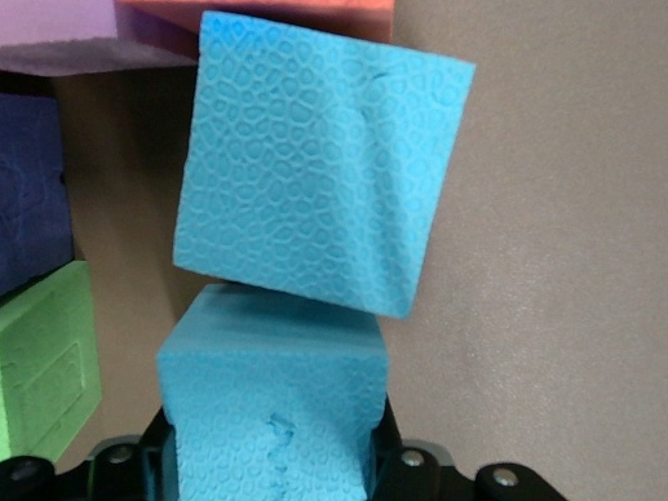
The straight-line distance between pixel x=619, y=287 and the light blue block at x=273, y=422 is 12.5 centimetres.
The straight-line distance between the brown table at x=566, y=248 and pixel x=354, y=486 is 10.4 centimetres.
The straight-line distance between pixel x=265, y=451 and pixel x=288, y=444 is 0.6 centimetres.
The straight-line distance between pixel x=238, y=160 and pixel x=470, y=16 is 9.3 centimetres.
